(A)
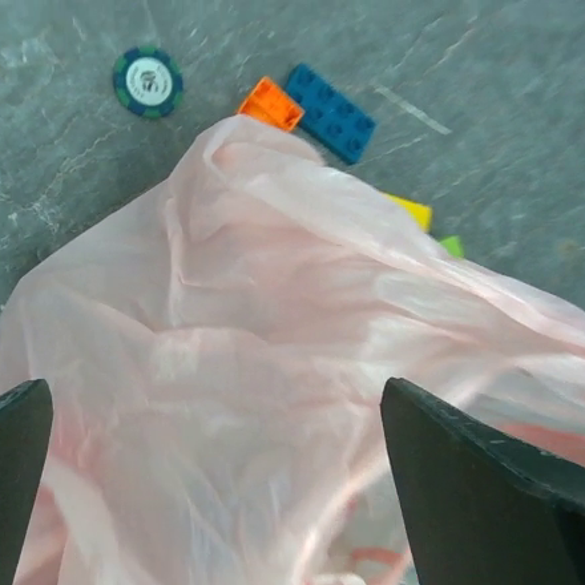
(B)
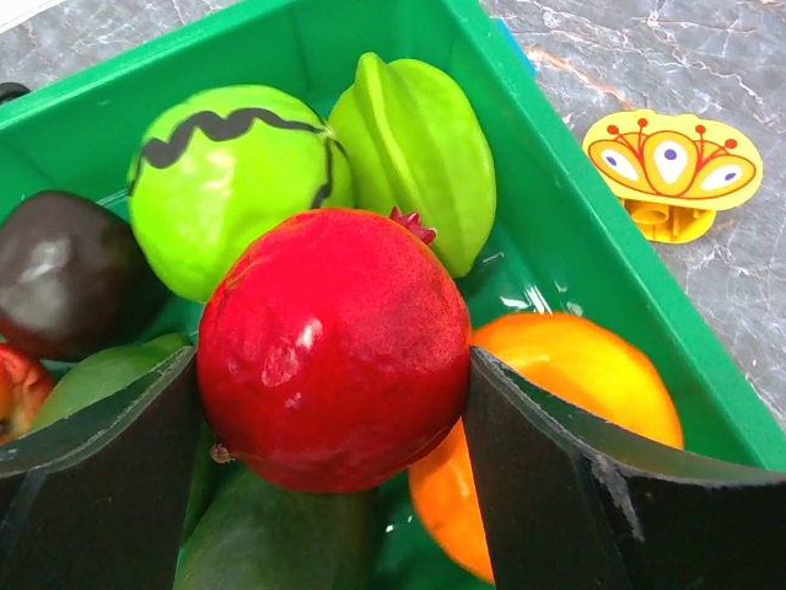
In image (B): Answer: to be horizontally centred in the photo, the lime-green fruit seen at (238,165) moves right.
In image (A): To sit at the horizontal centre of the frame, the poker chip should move right.
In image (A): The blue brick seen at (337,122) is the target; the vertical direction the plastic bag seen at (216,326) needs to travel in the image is up.
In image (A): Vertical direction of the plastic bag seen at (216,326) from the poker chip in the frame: down
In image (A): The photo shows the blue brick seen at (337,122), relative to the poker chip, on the right.
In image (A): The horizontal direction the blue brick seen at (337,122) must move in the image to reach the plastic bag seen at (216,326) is left.
